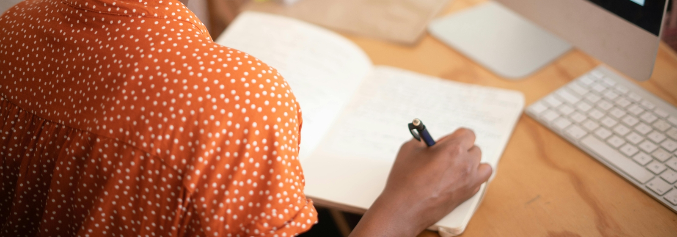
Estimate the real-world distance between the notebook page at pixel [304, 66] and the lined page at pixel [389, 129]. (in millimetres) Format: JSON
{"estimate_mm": 113}
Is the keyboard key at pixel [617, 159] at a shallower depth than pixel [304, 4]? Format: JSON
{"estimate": true}
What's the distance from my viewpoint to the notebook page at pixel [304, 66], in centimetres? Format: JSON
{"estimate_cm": 54.8}
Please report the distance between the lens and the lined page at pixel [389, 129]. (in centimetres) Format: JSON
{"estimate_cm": 51.4}
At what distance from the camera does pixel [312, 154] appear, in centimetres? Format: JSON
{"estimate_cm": 49.7}
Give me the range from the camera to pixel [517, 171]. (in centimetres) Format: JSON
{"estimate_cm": 47.9}
